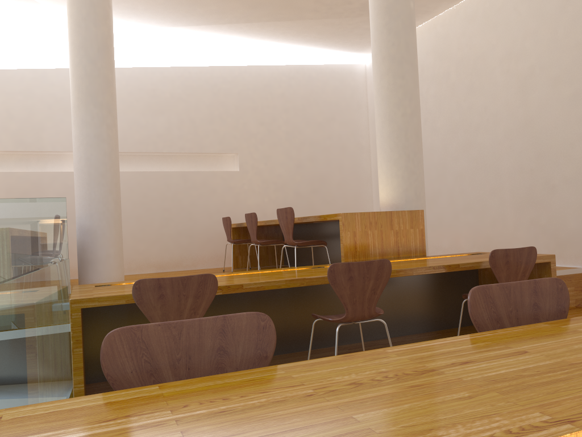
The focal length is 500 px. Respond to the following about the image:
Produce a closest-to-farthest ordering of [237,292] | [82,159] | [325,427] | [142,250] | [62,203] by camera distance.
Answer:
[325,427]
[237,292]
[62,203]
[82,159]
[142,250]

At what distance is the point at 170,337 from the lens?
112cm

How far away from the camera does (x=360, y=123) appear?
8150 mm

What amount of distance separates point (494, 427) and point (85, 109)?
16.1 ft

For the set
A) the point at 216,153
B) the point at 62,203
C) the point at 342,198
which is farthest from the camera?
the point at 342,198

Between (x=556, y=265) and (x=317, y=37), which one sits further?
(x=317, y=37)

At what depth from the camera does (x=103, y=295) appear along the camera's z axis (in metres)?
2.50

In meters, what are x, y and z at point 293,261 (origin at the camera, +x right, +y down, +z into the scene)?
(0.03, 0.57, 6.68)

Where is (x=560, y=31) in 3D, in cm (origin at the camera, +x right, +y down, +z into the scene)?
(262, -182, 490)

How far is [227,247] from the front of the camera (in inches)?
285

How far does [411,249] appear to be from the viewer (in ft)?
13.4

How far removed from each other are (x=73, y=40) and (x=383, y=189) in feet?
10.9

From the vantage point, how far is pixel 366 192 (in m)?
8.15

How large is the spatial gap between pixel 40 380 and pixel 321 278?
1.51 metres

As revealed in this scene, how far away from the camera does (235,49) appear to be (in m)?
7.52

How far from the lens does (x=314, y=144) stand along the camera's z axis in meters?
7.83

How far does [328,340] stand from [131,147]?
14.3ft

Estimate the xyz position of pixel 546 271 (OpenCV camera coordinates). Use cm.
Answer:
(184, 38, 362)

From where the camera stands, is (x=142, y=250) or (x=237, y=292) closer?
(x=237, y=292)

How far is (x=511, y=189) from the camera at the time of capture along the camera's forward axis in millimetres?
5537

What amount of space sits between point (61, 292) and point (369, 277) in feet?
5.40

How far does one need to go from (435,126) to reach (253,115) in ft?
8.56

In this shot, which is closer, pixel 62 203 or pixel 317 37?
pixel 62 203
